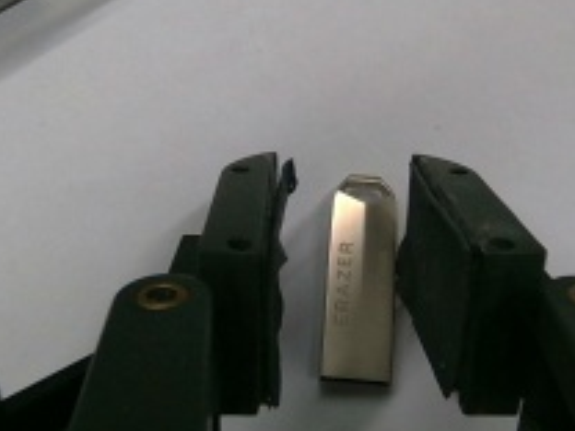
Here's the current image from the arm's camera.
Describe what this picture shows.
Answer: A silver USB stick marked ERAZER lies on a plain pale surface between the two dark jaws of an open gripper.
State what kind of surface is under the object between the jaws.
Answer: The object is lying on a plain, pale grey or white surface.
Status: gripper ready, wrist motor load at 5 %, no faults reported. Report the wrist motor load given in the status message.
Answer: 5 %
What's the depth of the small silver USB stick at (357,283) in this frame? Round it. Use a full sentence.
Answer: The estimated depth of the small silver USB stick at (357,283) from the camera is 11 cm.
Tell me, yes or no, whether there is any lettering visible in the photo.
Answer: Yes, there is.
